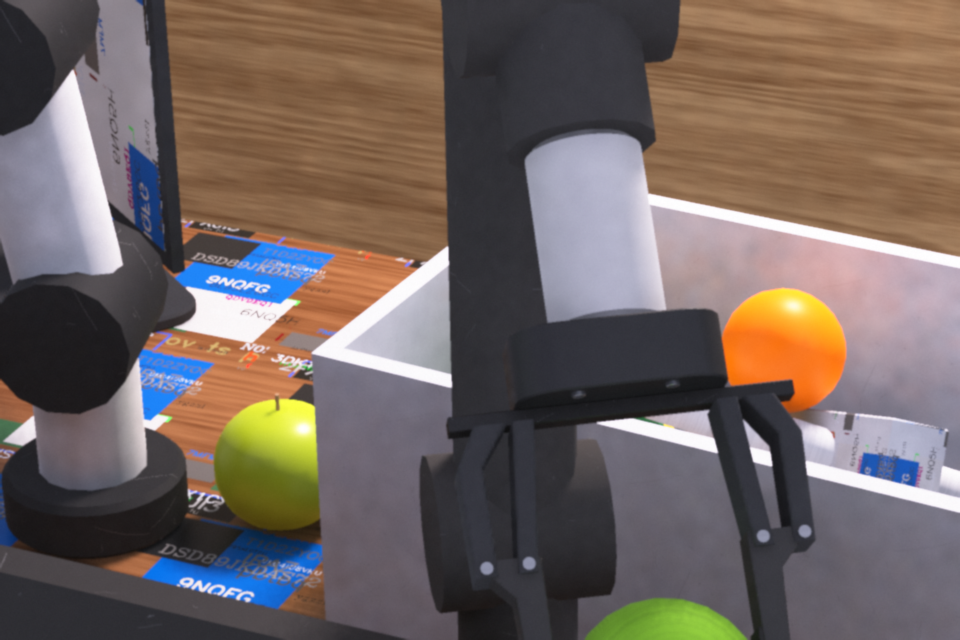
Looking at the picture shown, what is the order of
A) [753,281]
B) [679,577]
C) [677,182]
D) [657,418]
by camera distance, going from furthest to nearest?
[677,182], [753,281], [657,418], [679,577]

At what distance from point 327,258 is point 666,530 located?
61.6cm

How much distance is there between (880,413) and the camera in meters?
1.63

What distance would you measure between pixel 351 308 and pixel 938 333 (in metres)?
0.47

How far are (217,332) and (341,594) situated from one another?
0.38m

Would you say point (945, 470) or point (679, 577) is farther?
point (945, 470)

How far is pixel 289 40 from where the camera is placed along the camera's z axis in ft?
7.68

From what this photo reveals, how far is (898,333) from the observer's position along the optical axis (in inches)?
62.95

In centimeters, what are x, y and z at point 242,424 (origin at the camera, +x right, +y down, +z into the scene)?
(-13.7, 6.0, 163.1)

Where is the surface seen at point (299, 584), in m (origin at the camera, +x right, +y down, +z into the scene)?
(-0.102, 0.150, 1.603)

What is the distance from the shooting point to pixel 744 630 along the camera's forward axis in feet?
4.66

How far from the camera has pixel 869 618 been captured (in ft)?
4.53

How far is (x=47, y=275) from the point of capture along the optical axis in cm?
156.9

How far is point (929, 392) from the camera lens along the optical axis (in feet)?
5.26

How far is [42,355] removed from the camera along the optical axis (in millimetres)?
1580

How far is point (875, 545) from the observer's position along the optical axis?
4.464 ft

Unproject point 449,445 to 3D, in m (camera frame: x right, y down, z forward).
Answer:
(-0.016, 0.065, 1.467)

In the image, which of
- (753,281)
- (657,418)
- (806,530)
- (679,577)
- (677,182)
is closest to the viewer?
(806,530)

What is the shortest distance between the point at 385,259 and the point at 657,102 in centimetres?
34.4

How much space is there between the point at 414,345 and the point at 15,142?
0.801ft

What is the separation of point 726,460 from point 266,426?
0.64 m

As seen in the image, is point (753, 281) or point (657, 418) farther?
point (753, 281)

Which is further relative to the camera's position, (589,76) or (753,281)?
(753,281)
